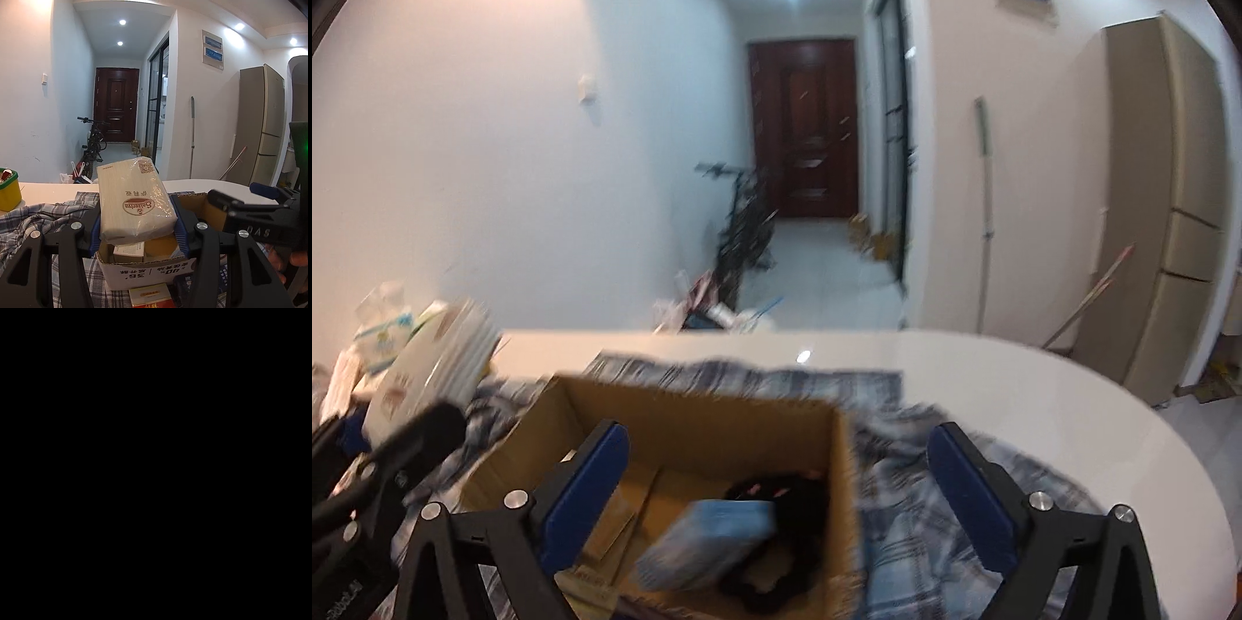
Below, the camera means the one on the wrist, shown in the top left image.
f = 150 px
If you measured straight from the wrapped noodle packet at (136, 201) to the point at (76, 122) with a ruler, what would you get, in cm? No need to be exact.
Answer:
approx 242 cm
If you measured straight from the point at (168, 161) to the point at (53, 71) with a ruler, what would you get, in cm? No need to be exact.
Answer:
approx 157 cm
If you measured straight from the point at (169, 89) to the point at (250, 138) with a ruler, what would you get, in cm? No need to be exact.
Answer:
approx 113 cm
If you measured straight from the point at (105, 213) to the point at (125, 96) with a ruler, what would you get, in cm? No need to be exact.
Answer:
approx 406 cm
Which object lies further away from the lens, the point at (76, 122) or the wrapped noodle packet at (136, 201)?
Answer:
My answer is the point at (76, 122).
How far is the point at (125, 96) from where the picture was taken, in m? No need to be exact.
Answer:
It's roughly 3.74 m from the lens.
